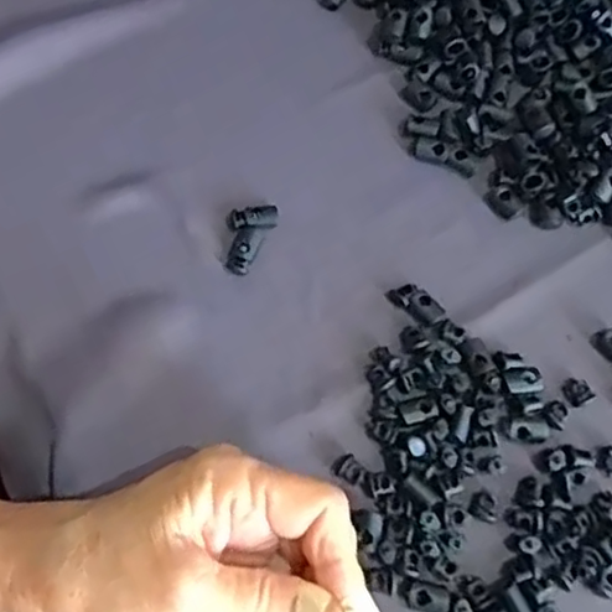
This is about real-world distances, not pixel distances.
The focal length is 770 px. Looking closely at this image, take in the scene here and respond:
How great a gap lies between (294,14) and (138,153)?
108mm

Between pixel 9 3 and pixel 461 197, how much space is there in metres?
0.246

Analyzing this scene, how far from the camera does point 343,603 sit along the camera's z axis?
0.822 feet

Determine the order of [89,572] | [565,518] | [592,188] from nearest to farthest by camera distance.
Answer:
1. [89,572]
2. [565,518]
3. [592,188]

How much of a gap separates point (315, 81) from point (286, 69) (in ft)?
0.051

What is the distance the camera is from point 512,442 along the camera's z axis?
31.4 cm

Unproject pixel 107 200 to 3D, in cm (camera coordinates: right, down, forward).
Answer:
(-9.1, -4.8, 34.1)

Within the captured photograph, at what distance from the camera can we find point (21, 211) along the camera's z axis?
33.5 cm

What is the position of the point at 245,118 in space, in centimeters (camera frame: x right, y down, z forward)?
(-2.9, -9.0, 36.2)

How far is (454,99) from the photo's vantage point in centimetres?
35.8

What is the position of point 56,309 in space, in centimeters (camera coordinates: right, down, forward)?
(-10.8, 0.1, 32.5)

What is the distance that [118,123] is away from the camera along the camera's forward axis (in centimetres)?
35.4

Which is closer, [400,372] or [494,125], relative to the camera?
[400,372]

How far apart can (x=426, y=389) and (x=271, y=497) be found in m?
0.091

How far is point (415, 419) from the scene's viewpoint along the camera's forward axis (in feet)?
1.026

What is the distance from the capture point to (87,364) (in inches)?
12.60

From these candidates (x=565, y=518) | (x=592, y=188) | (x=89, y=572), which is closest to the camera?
(x=89, y=572)

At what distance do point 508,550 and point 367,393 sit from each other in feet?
0.257

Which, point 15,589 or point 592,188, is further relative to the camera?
point 592,188

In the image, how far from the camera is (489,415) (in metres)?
0.312

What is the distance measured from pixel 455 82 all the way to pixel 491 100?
0.018 metres

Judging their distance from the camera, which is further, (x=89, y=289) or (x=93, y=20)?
(x=93, y=20)

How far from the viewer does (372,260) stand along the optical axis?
13.30 inches
